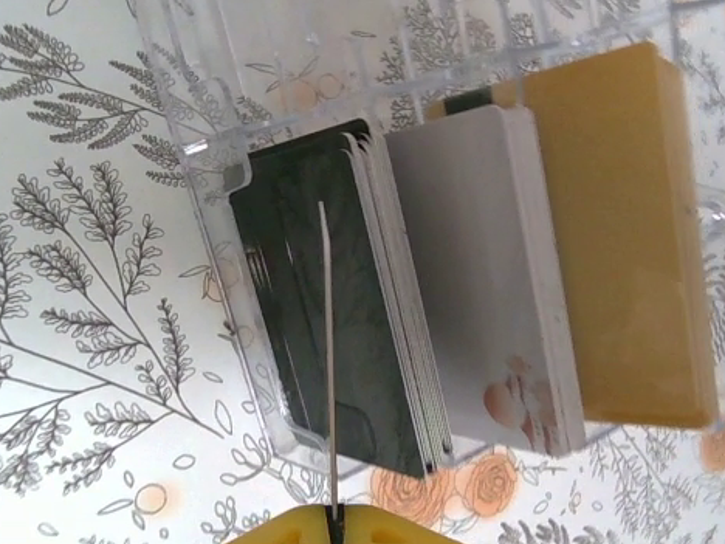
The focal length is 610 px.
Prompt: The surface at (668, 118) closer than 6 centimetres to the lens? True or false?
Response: false

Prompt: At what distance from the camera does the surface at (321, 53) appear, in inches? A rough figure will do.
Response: 8 inches

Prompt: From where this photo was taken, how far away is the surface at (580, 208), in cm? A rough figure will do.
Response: 15 centimetres

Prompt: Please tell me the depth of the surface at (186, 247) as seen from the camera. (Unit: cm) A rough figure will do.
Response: 17 centimetres

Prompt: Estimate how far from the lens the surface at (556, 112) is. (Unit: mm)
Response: 144 millimetres

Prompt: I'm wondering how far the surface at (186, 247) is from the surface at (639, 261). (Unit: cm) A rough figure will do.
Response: 12 centimetres

